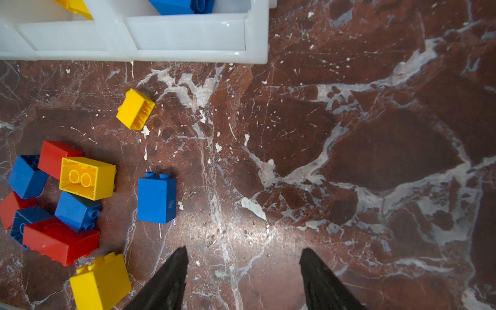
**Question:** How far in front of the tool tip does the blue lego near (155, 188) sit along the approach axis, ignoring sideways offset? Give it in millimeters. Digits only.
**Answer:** 73

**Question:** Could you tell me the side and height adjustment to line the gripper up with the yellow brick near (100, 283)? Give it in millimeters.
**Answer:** left by 135; down by 91

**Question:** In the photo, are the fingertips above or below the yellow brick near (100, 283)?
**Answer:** above

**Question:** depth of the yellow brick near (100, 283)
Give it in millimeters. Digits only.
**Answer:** 168

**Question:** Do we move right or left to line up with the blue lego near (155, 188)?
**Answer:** left

